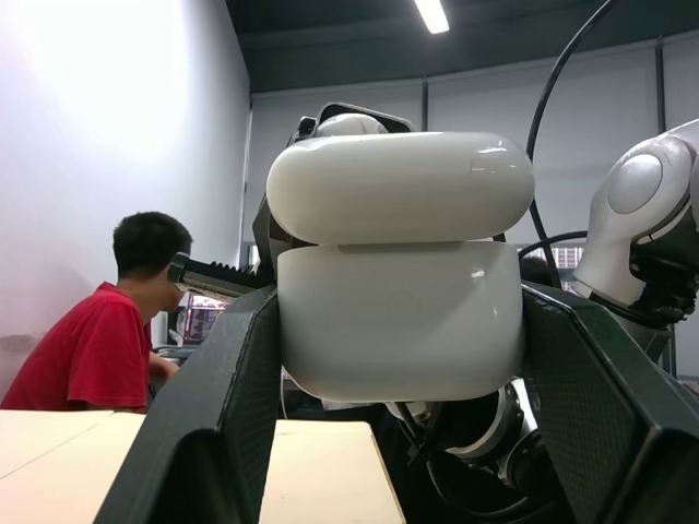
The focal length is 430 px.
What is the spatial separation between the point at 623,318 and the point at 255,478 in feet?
0.98

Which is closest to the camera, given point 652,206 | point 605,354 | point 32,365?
point 605,354

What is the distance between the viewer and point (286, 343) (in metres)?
0.09

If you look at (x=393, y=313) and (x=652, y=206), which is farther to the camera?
(x=652, y=206)

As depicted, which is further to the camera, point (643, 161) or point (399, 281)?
point (643, 161)

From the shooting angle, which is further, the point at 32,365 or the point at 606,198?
the point at 32,365

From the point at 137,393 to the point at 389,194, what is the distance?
1009 mm

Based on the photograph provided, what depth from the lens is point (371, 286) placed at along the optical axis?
0.09 m

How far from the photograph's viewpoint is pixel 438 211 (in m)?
0.08

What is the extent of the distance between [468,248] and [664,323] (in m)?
0.27

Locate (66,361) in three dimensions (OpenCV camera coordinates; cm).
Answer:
(-61.3, 21.2, 91.2)

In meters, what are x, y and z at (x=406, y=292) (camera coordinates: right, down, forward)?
(0.011, 0.006, 0.087)

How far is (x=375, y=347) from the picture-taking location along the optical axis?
0.283ft

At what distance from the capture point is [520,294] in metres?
0.09

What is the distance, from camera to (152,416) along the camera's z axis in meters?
0.06

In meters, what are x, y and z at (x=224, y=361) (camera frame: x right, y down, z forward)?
(-0.020, 0.016, 0.068)

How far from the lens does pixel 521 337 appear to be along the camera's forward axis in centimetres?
8.8

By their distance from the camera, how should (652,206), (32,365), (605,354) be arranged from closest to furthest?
(605,354) < (652,206) < (32,365)

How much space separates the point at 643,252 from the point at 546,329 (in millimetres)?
245

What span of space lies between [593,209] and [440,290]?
0.905ft

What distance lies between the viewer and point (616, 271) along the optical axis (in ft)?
0.94

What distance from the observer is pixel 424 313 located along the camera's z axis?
8.6cm

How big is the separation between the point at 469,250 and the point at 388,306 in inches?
0.78
